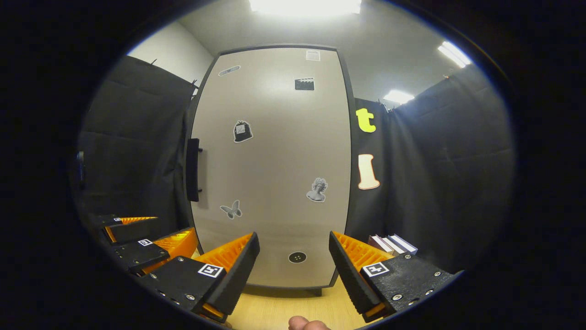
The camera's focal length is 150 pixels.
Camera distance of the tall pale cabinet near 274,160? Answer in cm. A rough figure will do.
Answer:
29 cm
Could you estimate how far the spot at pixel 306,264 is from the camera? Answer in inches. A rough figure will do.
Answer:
12 in
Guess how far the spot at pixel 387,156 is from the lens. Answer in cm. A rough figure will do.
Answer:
88 cm
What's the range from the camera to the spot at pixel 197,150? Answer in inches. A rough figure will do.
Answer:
10 in
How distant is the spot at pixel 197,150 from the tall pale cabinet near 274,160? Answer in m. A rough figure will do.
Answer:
0.17 m
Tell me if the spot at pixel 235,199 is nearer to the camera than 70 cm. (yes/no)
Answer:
yes
